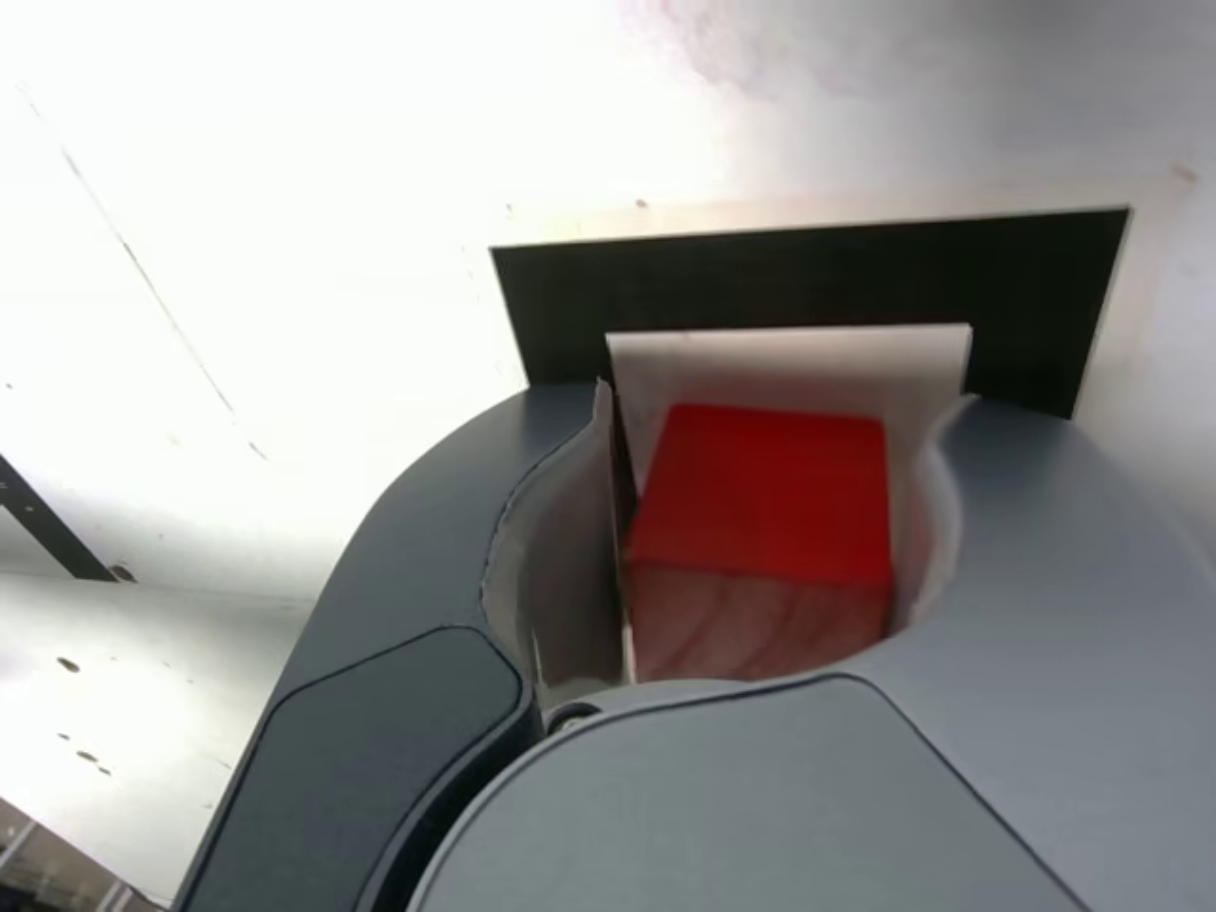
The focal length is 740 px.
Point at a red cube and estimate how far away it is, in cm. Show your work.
Position in the image: (757, 559)
Edges: (629, 543), (887, 539)
Apparent size = sqrt((887 - 629)^2 + (543 - 539)^2) = 258 px
Physical size: about 3.9 cm
Distance = focal length * physical size / apparent size = 740 * 3.9 / 258 = 11.2 cm
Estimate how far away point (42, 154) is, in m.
0.14
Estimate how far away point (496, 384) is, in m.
0.15
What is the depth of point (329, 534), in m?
0.20
